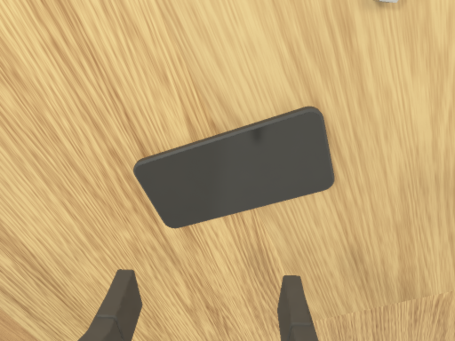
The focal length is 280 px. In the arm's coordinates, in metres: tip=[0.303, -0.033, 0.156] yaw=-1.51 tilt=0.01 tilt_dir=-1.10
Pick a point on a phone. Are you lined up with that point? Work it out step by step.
Phone: at (239, 169)
Spot straight below the gripper: (218, 180)
Offset right in the image ≈ 0.015 m
Offset up in the image ≈ 0.010 m
Image right, in the arm's axes = (cos(yaw), sin(yaw)) = (cos(-1.51), sin(-1.51)) = (0.061, -0.998)
Image up, in the arm's axes = (-sin(yaw), cos(yaw)) = (0.998, 0.061)
Move = offset right × image right + offset up × image up = 0.015 × (0.061, -0.998) + 0.010 × (0.998, 0.061) = (0.011, -0.014) m
Goal = tip + move = (0.303, -0.033) + (0.011, -0.014) = (0.314, -0.047) m
Distance to move = √(0.011² + (-0.014)²) = 0.018 m
Lined up (within 0.02 m)? 0.018 < 0.02, so yes
